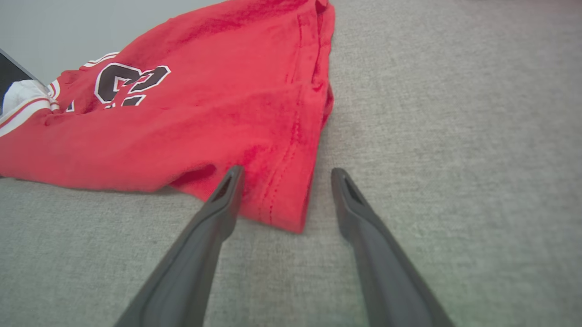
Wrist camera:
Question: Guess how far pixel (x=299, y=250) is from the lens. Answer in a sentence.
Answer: That's 9.2 cm.

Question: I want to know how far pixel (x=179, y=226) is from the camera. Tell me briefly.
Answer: Roughly 11.3 cm from the viewpoint.

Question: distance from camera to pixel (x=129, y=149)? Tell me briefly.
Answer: Depth: 13.9 cm.

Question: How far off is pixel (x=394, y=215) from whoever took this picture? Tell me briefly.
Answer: Estimated at 9.0 cm.

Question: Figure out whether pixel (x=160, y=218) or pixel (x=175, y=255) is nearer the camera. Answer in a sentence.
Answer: It's pixel (x=175, y=255).

